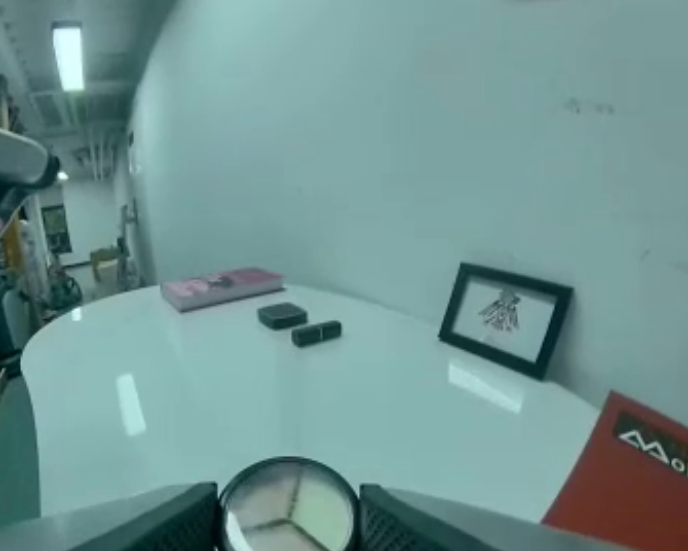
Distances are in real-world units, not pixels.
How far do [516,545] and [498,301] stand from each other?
0.388 metres

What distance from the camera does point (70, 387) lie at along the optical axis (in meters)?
0.263

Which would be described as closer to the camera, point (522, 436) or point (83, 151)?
point (522, 436)

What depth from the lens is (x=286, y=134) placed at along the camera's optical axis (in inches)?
30.00

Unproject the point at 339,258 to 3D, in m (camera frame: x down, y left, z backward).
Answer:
(-0.038, 0.008, -0.671)

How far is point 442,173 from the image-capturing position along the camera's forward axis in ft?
1.559

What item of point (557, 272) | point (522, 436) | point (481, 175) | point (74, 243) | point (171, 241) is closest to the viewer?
point (522, 436)

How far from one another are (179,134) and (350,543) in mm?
1841

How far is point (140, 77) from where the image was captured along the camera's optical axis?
7.477ft

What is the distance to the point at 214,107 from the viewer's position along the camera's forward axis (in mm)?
1085

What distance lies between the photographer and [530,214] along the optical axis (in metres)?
0.386

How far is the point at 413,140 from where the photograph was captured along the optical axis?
504 mm

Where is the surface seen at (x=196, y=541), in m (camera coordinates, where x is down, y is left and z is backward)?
(0.084, 0.044, -0.068)

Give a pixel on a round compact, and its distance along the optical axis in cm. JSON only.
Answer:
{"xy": [284, 529], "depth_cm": 7.9}

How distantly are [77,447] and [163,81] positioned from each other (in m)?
2.245

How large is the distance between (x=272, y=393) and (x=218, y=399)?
0.056 m

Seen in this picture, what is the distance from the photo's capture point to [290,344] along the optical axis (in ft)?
1.362

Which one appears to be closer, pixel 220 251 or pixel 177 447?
pixel 177 447
